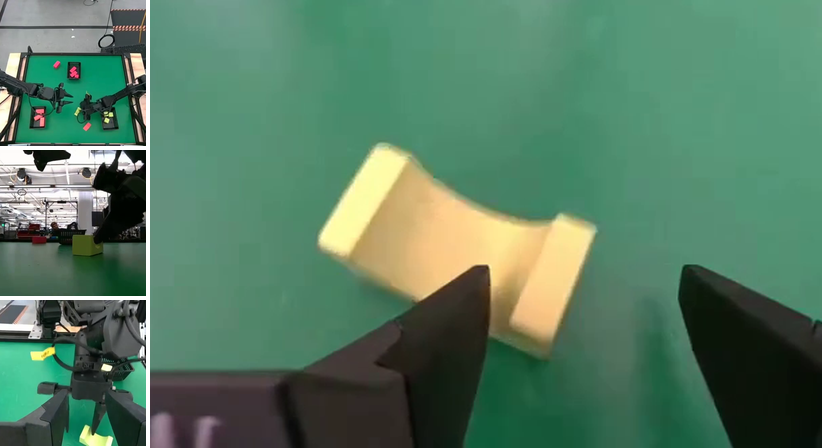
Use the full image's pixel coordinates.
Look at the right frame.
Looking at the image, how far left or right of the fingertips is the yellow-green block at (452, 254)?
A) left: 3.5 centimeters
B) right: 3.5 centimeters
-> A
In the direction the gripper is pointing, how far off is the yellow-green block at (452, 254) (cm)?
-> 0.9 centimeters
